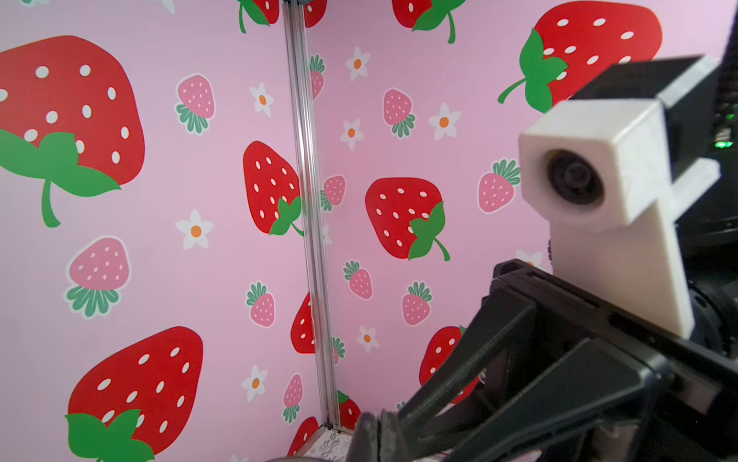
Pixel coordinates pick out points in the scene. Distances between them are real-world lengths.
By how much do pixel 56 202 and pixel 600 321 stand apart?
21.79 inches

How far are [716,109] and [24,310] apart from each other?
0.584m

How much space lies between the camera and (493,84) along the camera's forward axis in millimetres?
582

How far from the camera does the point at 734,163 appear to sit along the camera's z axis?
0.136 metres

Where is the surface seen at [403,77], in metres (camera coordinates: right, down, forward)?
(0.070, -0.290, 0.667)

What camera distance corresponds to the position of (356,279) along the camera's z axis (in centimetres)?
76.8

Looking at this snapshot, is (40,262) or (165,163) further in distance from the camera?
(165,163)

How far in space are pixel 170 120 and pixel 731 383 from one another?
647 millimetres

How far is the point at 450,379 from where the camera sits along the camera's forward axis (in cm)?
12.0

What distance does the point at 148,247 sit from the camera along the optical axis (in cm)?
49.1

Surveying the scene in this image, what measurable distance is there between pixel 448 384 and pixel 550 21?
0.618 metres

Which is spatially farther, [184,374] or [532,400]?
[184,374]

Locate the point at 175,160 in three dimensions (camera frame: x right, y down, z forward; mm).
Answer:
(-312, -105, 535)

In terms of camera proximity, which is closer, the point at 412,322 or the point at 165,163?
the point at 165,163

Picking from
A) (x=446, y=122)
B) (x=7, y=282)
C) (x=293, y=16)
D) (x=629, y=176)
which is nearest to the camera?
(x=629, y=176)

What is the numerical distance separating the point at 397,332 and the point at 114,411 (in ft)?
1.647

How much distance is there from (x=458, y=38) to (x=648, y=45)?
290 mm

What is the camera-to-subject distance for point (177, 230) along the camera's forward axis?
0.529 meters

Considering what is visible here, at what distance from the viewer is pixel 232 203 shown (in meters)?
0.621

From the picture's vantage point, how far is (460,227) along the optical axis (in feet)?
2.076

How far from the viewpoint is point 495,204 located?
1.956 feet

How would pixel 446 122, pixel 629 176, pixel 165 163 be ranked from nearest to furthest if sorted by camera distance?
pixel 629 176 < pixel 165 163 < pixel 446 122

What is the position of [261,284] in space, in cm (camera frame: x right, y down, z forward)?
(-22.2, 10.6, 66.8)
